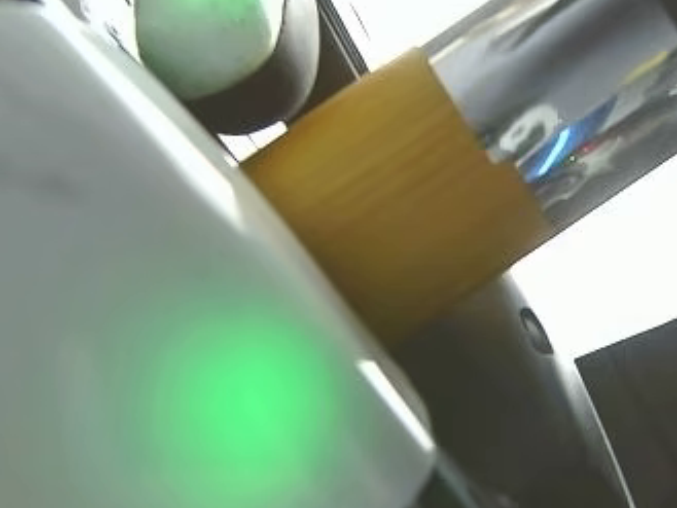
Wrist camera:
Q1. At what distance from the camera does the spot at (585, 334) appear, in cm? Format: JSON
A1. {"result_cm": 66.2}

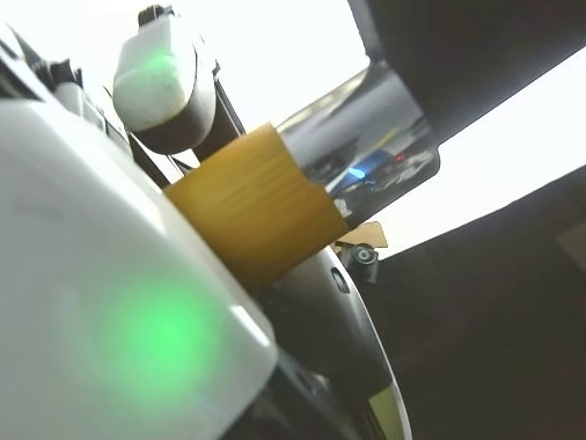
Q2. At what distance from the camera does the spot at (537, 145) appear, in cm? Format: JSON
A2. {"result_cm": 51.8}

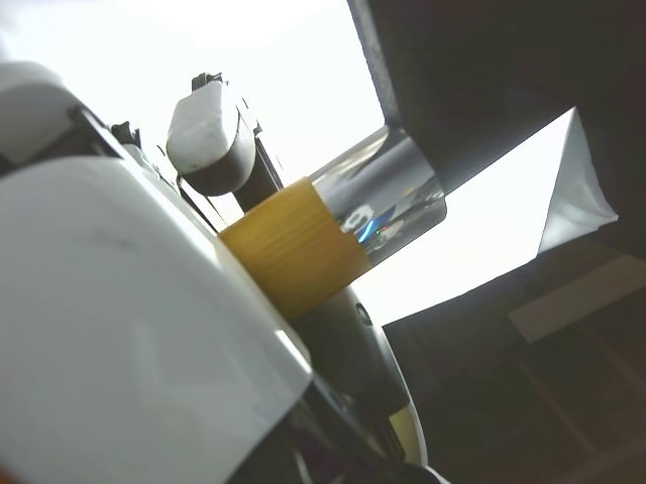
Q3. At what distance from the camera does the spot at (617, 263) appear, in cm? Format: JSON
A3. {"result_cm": 157.4}

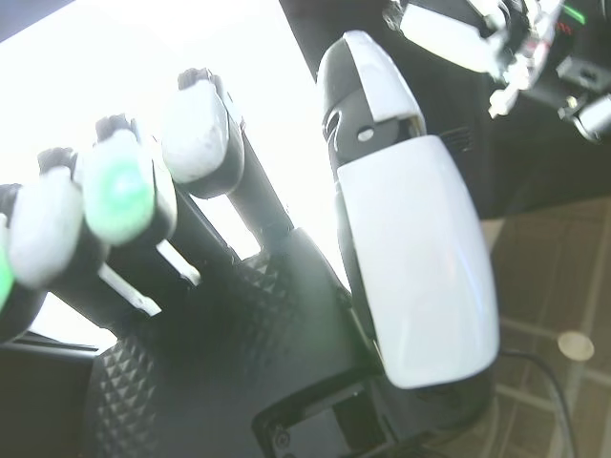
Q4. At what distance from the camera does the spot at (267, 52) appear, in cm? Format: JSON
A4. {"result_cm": 46.5}

